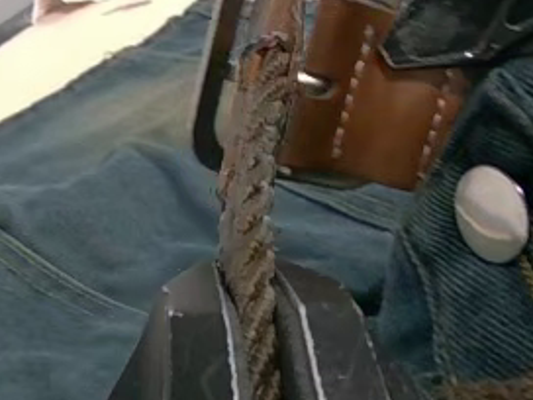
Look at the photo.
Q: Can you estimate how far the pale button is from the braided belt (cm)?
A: Roughly 6.4 centimeters.
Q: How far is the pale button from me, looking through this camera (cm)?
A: Roughly 13.1 centimeters.
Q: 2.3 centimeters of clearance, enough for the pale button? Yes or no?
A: Yes.
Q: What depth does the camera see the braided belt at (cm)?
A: Roughly 8.6 centimeters.
